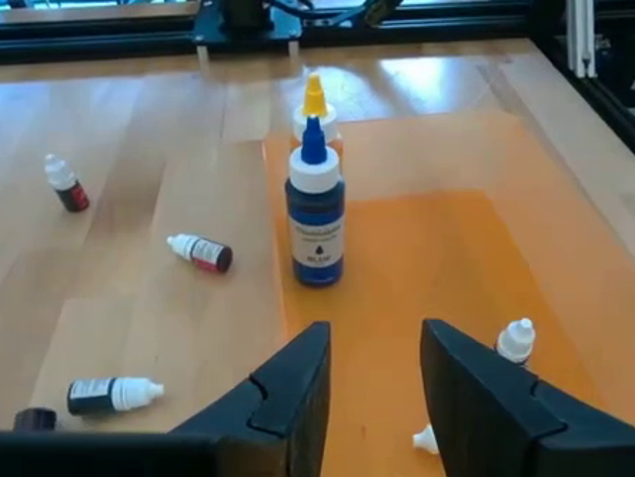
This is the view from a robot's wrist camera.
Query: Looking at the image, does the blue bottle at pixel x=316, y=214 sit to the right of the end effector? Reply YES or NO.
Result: NO.
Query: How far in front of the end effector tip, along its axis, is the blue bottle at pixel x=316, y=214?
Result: 16.0 cm.
